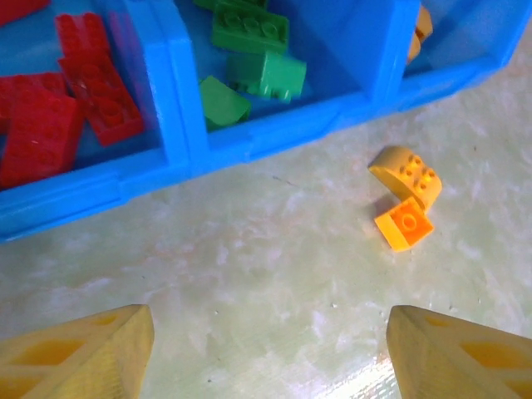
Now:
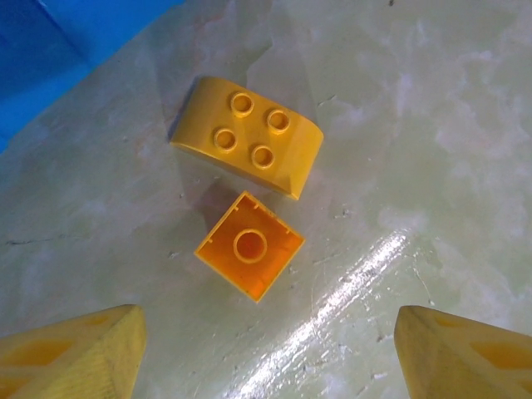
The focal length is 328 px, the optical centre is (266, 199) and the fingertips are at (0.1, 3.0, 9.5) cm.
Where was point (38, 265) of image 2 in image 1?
[296, 197]
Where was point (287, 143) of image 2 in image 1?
[432, 185]
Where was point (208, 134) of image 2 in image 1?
[398, 167]
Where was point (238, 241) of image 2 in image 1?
[404, 218]
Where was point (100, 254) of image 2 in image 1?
[325, 205]
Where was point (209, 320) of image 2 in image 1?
[367, 260]
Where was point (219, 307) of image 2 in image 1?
[373, 256]
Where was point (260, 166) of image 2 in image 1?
[420, 189]
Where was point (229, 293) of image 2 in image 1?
[380, 250]
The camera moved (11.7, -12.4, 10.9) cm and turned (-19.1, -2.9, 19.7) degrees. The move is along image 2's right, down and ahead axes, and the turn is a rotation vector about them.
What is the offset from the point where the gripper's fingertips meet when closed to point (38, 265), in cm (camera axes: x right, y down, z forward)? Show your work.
Match in image 1: (296, 197)
Lens distortion: small
Without the rotation = (296, 197) rotated by (19.1, 2.9, -19.7) degrees = (293, 71)
Parallax in x = 293 - 38 = 255 px
Pixels from centre = 293 - 266 = 27 px
Depth = (focal length * move right - pixels from centre * move ahead) / parallax = (328 * 11.7 - 27 * 10.9) / 255 = (3837.6 - 294.3) / 255 = 3543.3 / 255 = 13.9 cm
Right of the camera: about -9.8 cm
Down from the camera: about 2.9 cm
From the fingertips = (right, down, depth) - fingertips = (-9.8, 2.9, 13.9) - (0.1, 3.0, 9.5) = (-9.9, -0.1, 4.4) cm
Between the fingers? no
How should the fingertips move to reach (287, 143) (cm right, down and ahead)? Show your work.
Match in image 1: (432, 185)
Lens distortion: small
Without the rotation = (432, 185) rotated by (19.1, 2.9, -19.7) degrees = (436, 1)
Parallax in x = 436 - 287 = 149 px
Pixels from centre = 436 - 266 = 170 px
Depth = (focal length * move right - pixels from centre * move ahead) / parallax = (328 * 11.7 - 170 * 10.9) / 149 = (3837.6 - 1853) / 149 = 1984.6 / 149 = 13.3 cm
Right of the camera = (x - centre x) * depth / focal length = (287 - 266) * 13.3 / 328 = 0.9 cm
Down from the camera = (y - centre y) * depth / focal length = (143 - 199) * 13.3 / 328 = -2.3 cm
From the fingertips = (right, down, depth) - fingertips = (0.9, -2.3, 13.3) - (0.1, 3.0, 9.5) = (0.8, -5.3, 3.8) cm
Between the fingers? no
